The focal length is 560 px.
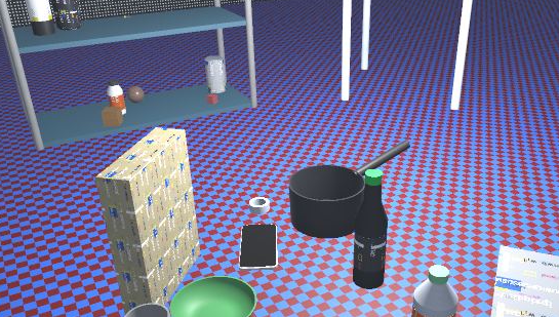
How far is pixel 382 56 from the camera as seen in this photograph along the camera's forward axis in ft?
8.056

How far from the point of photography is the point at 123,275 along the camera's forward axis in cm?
95.4

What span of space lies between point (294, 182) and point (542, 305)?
57.3 centimetres

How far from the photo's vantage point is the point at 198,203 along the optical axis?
134.7cm

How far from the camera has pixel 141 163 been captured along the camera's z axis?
91.6 centimetres

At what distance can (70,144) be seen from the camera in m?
1.692

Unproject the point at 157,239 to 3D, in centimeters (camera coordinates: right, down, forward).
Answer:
(-20.9, 14.0, 96.7)

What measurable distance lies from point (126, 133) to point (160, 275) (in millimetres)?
852

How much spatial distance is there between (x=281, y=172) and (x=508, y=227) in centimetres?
58.4

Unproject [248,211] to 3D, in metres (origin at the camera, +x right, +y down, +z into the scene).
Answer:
(-0.072, 0.125, 1.304)

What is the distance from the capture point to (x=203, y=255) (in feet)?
3.777

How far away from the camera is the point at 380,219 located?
38.29 inches

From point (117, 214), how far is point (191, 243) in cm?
23.9

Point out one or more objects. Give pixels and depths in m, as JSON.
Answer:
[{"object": "pot", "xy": [331, 187], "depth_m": 1.318}, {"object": "bowl", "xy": [213, 305], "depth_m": 1.005}]

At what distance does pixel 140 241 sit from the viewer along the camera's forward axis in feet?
2.987
